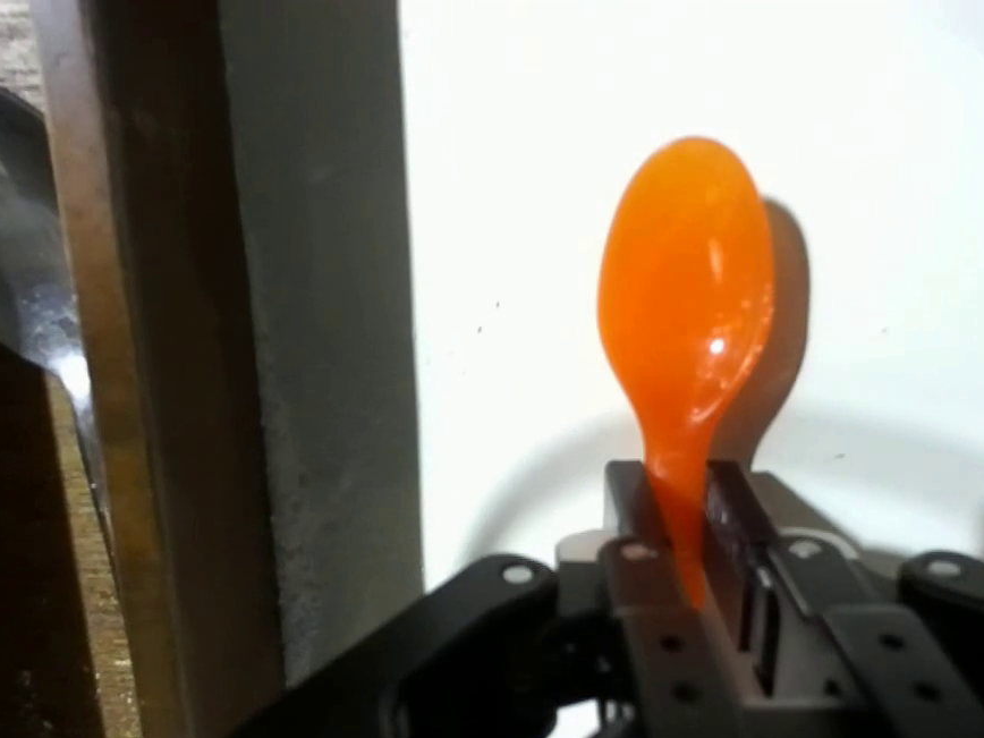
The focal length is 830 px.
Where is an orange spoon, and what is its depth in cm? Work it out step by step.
Position in the image: (687, 273)
Edges: (605, 352), (745, 378)
Span in the image = sqrt((745 - 605)^2 + (378 - 352)^2) = 142 px
Real span ≈ 2.7 cm
Distance = focal length * real span / span in the image = 830 * 2.7 / 142 = 15.8 cm
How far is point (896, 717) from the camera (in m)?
0.085
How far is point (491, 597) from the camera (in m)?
0.112
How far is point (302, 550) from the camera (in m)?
0.195
